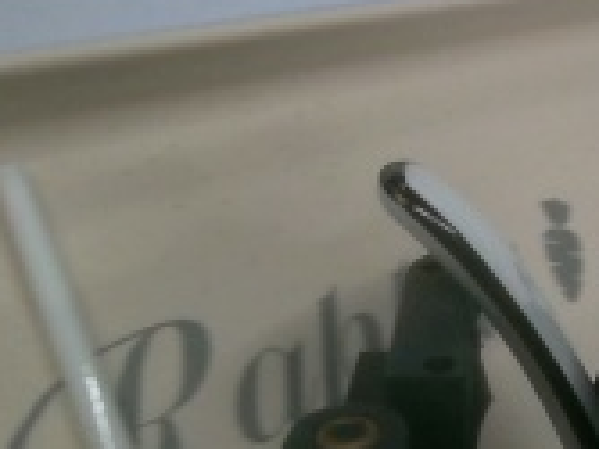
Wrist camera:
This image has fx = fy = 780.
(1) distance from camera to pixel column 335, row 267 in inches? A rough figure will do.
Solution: 5 inches.
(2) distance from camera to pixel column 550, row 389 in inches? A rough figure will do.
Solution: 3 inches.
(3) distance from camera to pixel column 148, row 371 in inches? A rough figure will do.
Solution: 4 inches.
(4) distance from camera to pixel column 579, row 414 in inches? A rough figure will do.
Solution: 3 inches.
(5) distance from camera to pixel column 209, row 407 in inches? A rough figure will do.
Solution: 4 inches.
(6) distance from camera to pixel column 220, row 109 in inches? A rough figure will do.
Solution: 5 inches.
